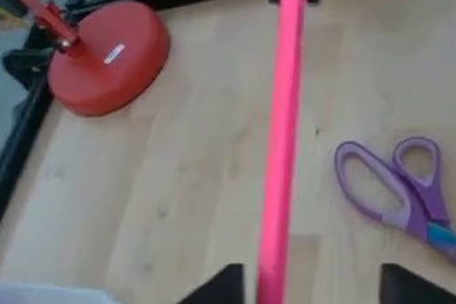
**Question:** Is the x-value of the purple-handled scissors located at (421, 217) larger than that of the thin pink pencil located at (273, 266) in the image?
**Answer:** yes

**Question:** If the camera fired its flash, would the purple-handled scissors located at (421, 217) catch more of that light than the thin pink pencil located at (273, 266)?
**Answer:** no

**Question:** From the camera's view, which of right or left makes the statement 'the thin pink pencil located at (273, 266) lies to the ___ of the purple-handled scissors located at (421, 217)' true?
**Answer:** left

